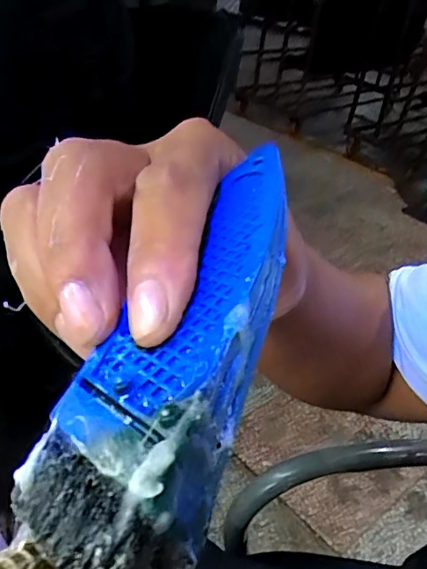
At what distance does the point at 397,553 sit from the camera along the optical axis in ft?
3.636

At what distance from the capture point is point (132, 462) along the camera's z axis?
91 millimetres

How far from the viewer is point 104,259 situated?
0.124 metres

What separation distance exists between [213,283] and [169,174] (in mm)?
30

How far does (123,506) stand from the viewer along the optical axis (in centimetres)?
8.5

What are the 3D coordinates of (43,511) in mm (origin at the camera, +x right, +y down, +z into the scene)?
(-29, 39, 89)

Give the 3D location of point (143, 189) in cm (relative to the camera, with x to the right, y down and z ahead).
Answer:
(-1.7, -2.3, 13.1)

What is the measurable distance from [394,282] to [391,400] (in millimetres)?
83

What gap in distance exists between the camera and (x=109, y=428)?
3.87 inches

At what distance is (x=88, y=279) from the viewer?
12.0 cm

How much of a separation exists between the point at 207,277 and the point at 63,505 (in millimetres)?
60

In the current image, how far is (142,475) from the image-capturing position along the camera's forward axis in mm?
86

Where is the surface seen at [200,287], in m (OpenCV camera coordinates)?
(-0.003, 0.001, 0.125)

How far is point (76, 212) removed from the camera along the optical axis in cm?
12.6

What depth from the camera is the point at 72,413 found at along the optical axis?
10.5cm

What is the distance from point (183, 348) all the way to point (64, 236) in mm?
38
